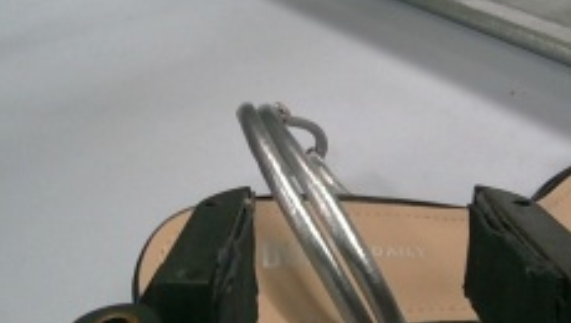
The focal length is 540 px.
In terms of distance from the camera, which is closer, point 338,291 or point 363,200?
point 338,291

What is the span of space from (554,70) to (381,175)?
0.361 feet

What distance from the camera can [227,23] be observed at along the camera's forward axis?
1.143 ft

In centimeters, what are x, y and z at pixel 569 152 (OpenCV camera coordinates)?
(12.2, -0.4, 22.5)

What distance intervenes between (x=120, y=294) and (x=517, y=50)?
0.748 ft

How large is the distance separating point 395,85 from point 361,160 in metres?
0.056

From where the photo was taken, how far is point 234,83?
301 mm

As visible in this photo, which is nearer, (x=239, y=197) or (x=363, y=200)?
(x=239, y=197)

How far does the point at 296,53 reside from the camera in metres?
0.312

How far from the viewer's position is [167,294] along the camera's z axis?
72 mm

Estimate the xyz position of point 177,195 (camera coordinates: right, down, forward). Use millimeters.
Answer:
(-48, 16, 247)

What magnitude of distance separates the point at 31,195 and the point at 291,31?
0.559 ft

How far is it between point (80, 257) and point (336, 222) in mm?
150

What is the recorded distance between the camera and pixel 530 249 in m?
0.079

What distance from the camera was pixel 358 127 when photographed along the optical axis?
25.9 centimetres

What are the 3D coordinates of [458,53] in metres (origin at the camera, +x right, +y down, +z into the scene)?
(0.092, -0.057, 0.287)

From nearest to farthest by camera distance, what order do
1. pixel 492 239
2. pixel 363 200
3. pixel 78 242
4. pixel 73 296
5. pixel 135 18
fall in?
pixel 492 239, pixel 363 200, pixel 73 296, pixel 78 242, pixel 135 18

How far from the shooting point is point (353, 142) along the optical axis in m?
0.252

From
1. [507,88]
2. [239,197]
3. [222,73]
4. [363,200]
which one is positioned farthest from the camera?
[222,73]

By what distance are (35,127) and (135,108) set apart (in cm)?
5.6

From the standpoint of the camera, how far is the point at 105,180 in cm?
26.3

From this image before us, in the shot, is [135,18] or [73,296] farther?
[135,18]

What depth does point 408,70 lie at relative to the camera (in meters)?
0.284
